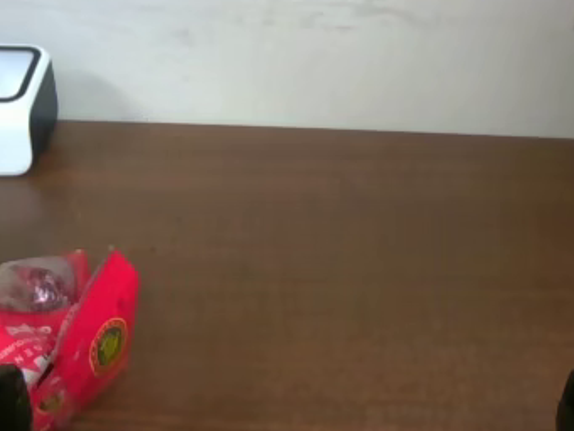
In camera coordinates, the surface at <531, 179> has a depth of twenty-one inches.
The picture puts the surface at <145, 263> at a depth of sixteen inches.
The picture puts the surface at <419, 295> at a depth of fifteen inches.
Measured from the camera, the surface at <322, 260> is sixteen inches away.
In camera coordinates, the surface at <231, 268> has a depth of sixteen inches.
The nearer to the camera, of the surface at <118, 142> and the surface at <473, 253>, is the surface at <473, 253>.
